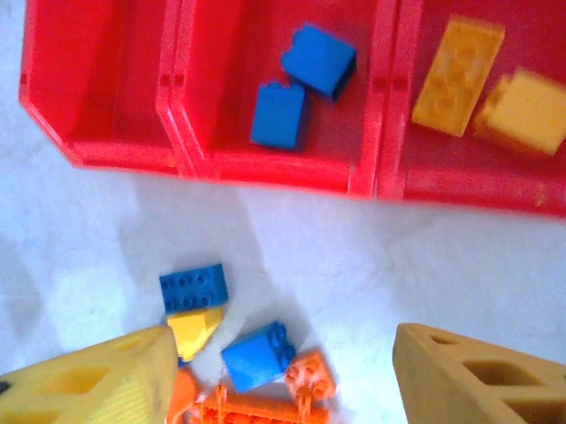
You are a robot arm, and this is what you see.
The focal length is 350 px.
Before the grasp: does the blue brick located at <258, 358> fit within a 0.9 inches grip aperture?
No
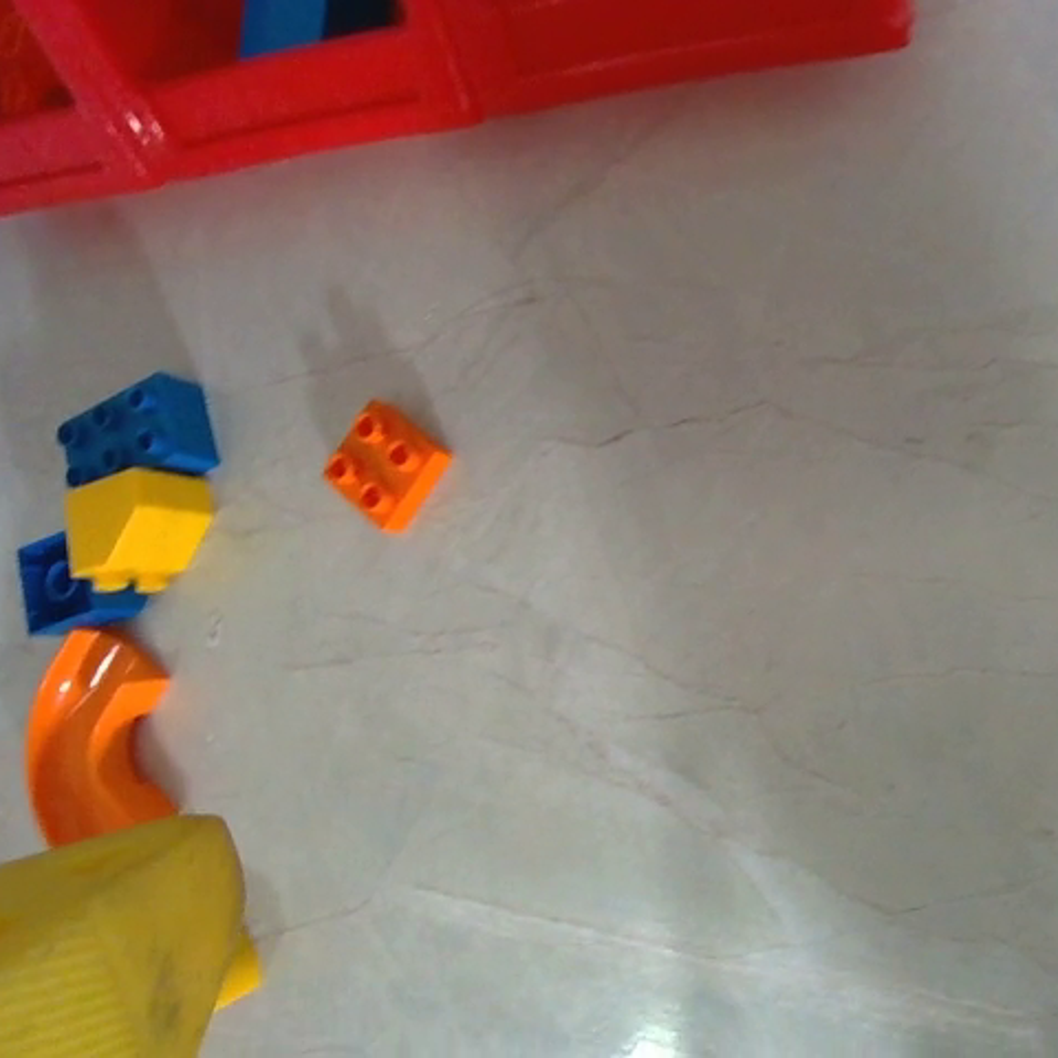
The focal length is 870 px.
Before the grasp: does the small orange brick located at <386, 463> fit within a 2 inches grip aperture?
Yes
